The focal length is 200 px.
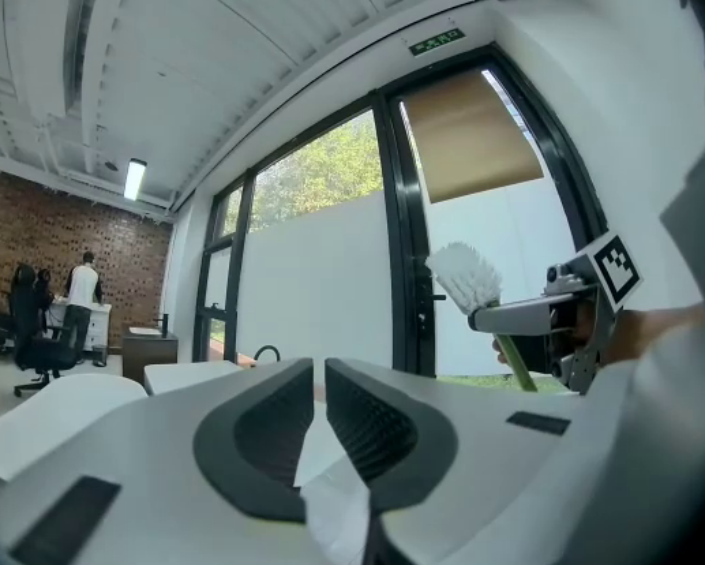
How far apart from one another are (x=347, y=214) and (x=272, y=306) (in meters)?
1.172

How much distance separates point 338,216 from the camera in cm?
170.5

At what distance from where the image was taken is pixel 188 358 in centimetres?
275.5

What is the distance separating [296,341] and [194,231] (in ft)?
9.852

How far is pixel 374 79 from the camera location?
145.0 centimetres

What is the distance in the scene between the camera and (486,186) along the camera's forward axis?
3.728 feet

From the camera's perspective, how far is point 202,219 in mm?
3137

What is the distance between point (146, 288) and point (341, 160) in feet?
16.576

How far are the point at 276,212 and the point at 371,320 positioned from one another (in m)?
1.666

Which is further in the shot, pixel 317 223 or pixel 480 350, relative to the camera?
pixel 317 223

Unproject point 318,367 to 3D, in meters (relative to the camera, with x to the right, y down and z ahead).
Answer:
(-0.258, 0.688, 1.602)

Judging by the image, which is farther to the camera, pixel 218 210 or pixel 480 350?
pixel 218 210

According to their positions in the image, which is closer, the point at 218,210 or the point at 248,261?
the point at 248,261

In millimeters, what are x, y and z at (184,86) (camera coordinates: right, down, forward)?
(-1967, -2334, 1309)

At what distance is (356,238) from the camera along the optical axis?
1.584 meters

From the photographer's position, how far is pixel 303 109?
174.0 centimetres

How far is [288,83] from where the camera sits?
146.6 cm

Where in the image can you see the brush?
(467, 276)
